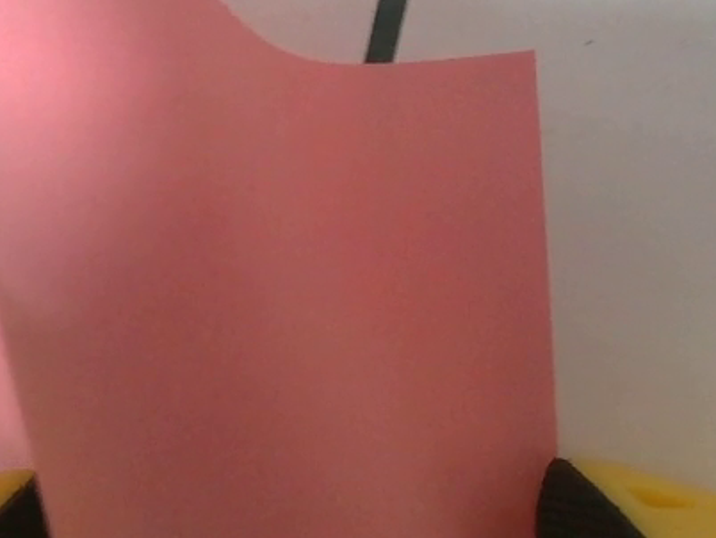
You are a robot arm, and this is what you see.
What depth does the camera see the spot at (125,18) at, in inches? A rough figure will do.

4in

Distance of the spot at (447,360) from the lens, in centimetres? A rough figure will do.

10cm

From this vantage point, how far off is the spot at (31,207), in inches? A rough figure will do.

4in

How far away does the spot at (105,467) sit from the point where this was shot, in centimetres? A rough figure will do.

10cm

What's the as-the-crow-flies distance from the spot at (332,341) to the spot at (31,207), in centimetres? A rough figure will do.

5cm

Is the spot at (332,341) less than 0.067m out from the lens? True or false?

False

